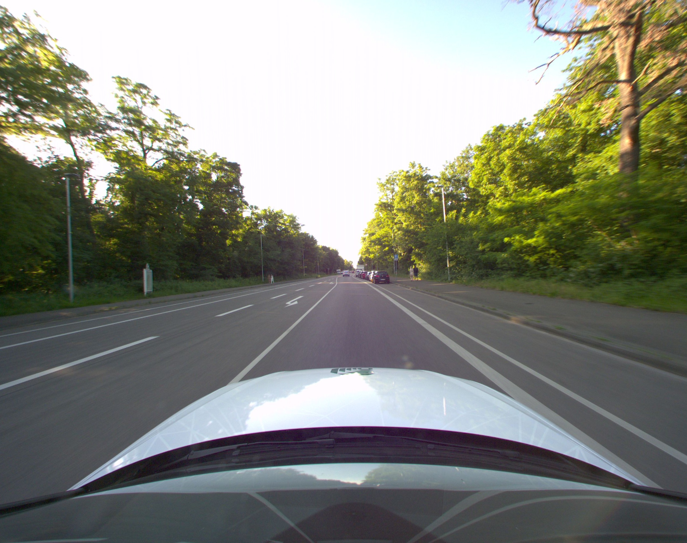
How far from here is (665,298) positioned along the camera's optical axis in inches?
281

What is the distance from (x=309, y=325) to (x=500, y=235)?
1401cm

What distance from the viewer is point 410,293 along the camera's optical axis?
16.5 metres

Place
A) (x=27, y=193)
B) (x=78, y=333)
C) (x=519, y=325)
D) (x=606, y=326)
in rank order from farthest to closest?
(x=27, y=193), (x=78, y=333), (x=519, y=325), (x=606, y=326)

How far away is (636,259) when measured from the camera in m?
9.05

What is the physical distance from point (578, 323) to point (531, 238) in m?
8.62

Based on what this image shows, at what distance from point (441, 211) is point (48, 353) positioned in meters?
29.2

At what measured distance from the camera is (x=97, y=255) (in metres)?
24.4

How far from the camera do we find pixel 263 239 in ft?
160

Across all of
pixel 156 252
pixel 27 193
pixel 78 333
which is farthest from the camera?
pixel 156 252

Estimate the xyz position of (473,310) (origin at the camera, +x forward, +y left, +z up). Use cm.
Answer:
(946, -460, -148)

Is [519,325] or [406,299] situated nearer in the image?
[519,325]

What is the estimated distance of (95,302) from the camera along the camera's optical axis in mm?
17839

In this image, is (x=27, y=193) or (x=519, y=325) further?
(x=27, y=193)

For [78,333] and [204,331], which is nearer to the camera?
[204,331]

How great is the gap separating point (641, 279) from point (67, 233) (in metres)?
34.5

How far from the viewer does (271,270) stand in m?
52.3

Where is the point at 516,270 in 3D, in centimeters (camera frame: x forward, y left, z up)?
(1443, -943, -2)

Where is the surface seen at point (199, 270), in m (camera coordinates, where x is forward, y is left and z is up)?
(37.51, 21.65, -0.14)

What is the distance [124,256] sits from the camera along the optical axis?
26.4 meters

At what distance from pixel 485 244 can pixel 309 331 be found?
50.7 feet

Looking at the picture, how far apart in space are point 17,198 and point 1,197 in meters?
3.50

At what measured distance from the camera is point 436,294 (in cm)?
1468
